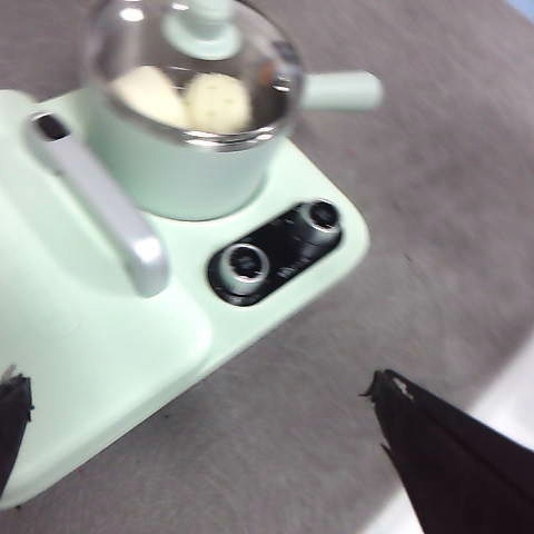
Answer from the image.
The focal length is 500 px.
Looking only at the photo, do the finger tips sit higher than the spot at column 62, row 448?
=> Yes.
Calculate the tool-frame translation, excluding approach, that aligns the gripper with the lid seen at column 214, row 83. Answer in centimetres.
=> Move 0.6 centimetres right and 6.7 centimetres up.
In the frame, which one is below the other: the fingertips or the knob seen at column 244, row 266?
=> In the frame, the fingertips are below the knob seen at column 244, row 266.
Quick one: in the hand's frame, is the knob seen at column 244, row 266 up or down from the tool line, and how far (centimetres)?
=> Move 5.4 centimetres down.
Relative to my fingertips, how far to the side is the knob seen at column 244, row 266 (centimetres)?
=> From here, 2.7 centimetres right.
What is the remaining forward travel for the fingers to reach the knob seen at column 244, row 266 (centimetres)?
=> Around 23.3 centimetres forward.
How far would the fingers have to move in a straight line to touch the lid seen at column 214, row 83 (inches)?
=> The gap is 10.8 inches.
